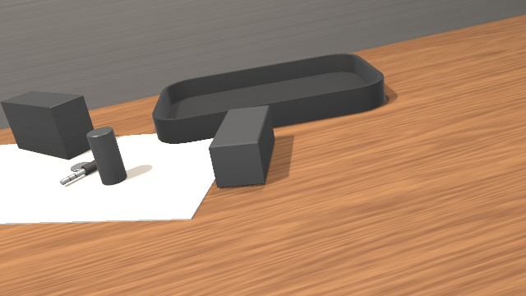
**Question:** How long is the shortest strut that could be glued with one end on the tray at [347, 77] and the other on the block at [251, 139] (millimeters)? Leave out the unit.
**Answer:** 34

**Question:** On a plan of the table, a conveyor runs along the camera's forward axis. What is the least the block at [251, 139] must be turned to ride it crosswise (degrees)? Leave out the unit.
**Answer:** 83

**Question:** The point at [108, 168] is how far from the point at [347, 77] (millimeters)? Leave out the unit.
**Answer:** 392

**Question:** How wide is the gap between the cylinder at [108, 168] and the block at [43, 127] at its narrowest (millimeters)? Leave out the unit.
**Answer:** 100

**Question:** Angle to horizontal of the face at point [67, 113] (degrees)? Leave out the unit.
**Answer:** 90

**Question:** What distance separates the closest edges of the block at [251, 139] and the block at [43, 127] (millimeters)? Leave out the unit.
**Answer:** 198

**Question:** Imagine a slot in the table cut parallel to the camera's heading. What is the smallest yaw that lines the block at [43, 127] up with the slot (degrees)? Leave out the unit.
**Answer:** 51

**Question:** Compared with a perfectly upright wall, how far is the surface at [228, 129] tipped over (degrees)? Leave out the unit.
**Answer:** 90

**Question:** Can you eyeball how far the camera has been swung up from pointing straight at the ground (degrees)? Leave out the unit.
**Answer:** 67

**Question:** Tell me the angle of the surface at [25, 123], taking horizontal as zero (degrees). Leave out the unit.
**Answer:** 90

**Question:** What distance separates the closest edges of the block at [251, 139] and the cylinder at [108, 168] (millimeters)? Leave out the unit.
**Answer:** 111

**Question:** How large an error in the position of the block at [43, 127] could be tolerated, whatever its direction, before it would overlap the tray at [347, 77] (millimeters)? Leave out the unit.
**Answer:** 79

